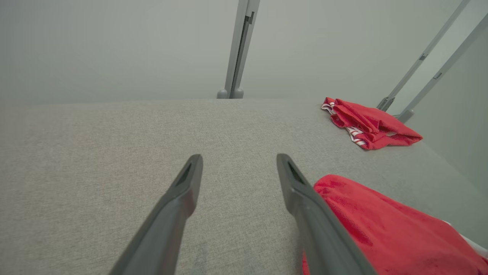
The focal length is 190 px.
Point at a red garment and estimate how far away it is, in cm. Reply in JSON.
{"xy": [376, 131], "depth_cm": 39.3}
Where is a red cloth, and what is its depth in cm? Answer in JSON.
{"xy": [409, 243], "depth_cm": 18.2}
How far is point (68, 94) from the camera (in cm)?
52.4
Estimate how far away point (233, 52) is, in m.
0.627
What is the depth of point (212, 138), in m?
0.314
